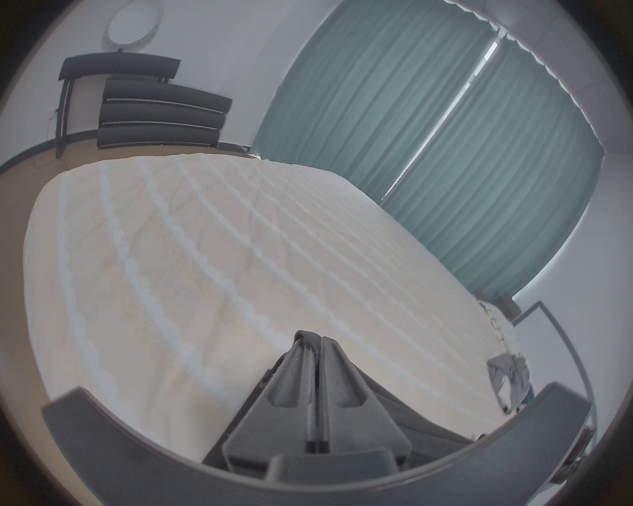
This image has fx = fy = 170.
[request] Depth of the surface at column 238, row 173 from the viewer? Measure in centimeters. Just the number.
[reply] 38.7
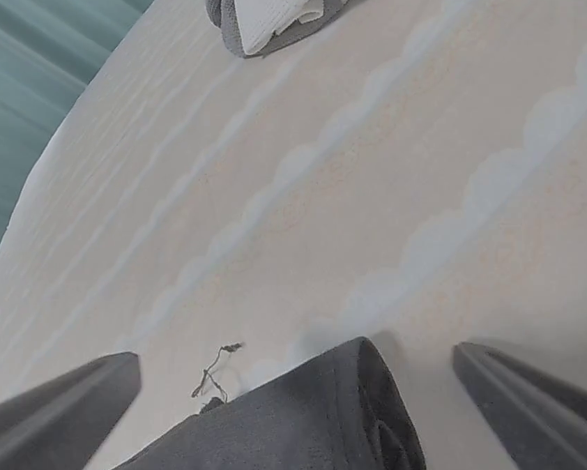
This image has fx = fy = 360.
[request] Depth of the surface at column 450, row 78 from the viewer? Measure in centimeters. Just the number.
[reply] 13.0
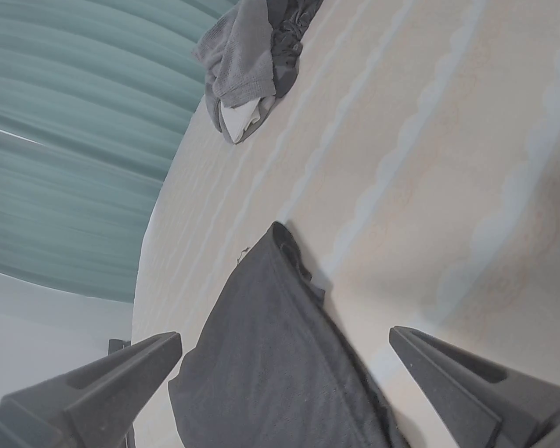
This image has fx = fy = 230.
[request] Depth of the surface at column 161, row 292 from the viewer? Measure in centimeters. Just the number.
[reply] 58.3
